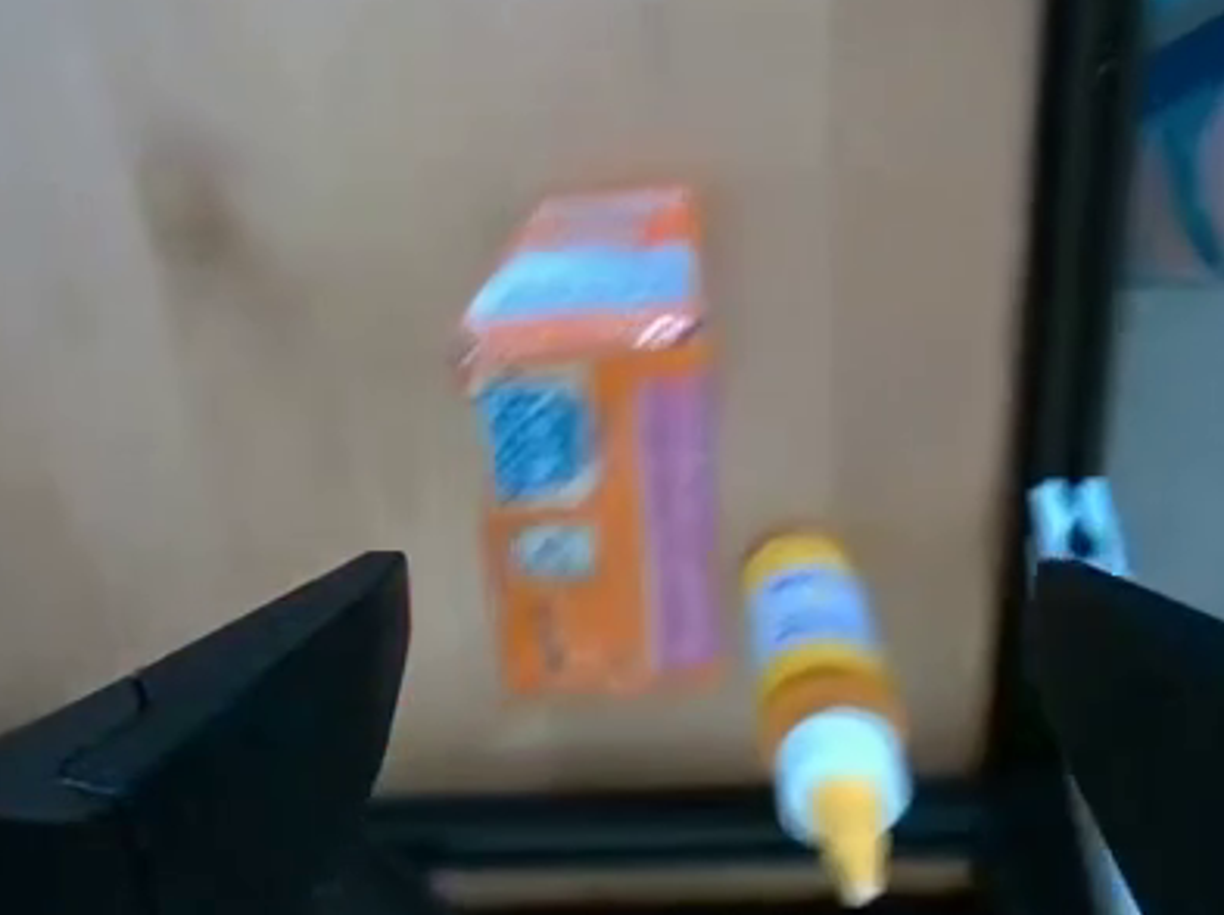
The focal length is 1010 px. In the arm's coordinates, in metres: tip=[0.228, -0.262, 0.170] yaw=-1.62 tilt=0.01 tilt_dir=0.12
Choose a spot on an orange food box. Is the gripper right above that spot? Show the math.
Orange food box: at (599, 440)
Going straight down, the gripper lands at: (689, 438)
Error right in the image ≈ -0.014 m
Error up in the image ≈ 0.000 m
Image right, in the arm's axes = (cos(yaw), sin(yaw)) = (cos(-1.62), sin(-1.62)) = (-0.049, -0.999)
Image up, in the arm's axes = (-sin(yaw), cos(yaw)) = (0.999, -0.049)
Move = error right × image right + error up × image up = -0.014 × (-0.049, -0.999) + 0.000 × (0.999, -0.049) = (0.001, 0.014) m
Goal = tip + move = (0.228, -0.262) + (0.001, 0.014) = (0.229, -0.248) m
Length of the move = √(0.001² + 0.014²) = 0.014 m
Lined up (within 0.02 m)? 0.014 < 0.02, so yes
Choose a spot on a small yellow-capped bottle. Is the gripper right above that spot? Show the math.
Small yellow-capped bottle: at (817, 701)
Going straight down, the gripper lands at: (689, 438)
Error right in the image ≈ 0.034 m
Error up in the image ≈ -0.084 m
Image right, in the arm's axes = (cos(yaw), sin(yaw)) = (cos(-1.62), sin(-1.62)) = (-0.049, -0.999)
Image up, in the arm's axes = (-sin(yaw), cos(yaw)) = (0.999, -0.049)
Move = error right × image right + error up × image up = 0.034 × (-0.049, -0.999) + (-0.084) × (0.999, -0.049) = (-0.086, -0.030) m
Goal = tip + move = (0.228, -0.262) + (-0.086, -0.030) = (0.142, -0.292) m
Length of the move = √((-0.086)² + (-0.030)²) = 0.091 m
Lined up (within 0.02 m)? 0.091 ≥ 0.02, so no
